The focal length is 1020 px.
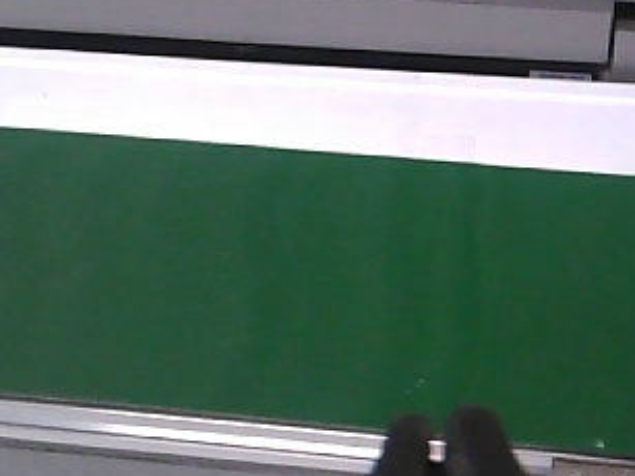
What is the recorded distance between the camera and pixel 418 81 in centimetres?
61.9

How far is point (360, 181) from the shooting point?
1.421 ft

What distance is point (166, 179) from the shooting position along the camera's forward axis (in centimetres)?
44.5

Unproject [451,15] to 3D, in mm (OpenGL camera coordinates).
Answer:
(79, 132, -595)

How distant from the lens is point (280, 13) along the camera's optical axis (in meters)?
0.619

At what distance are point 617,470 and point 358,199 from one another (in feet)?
0.531

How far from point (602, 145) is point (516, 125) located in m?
0.052

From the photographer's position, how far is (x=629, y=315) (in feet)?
1.183

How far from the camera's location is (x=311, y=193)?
0.430 metres

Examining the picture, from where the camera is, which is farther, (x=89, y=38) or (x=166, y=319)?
(x=89, y=38)

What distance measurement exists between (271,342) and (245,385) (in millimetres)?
21

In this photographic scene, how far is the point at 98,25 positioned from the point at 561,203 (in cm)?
35.7

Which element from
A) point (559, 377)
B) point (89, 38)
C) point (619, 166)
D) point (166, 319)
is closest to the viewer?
point (559, 377)

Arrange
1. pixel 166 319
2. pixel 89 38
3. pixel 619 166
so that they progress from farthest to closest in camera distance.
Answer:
pixel 89 38 > pixel 619 166 > pixel 166 319

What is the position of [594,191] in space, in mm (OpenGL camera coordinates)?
(115, 19, -415)

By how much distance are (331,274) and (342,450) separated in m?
0.077

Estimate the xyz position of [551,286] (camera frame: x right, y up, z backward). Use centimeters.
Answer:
(8.7, -1.8, -37.6)

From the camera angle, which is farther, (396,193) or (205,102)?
(205,102)

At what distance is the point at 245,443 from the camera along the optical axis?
0.345 metres

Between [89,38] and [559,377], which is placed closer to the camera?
[559,377]

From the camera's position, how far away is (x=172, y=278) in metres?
0.397

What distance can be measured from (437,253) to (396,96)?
0.230 m

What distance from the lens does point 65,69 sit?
2.138ft
